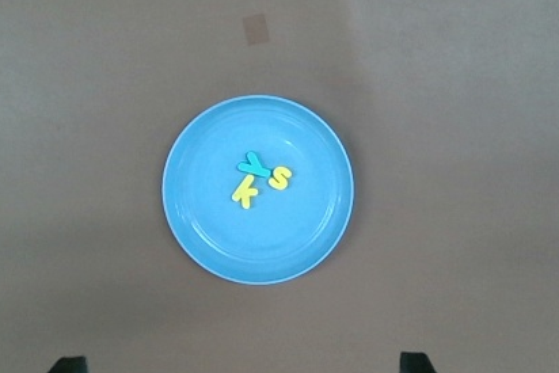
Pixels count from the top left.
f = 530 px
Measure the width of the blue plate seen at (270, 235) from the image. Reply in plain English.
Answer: The physical width of the blue plate seen at (270, 235) comes out to 19.8 cm.
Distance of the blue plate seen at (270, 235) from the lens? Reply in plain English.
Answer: Relative to the camera, the blue plate seen at (270, 235) sits at a depth of 56.6 cm.
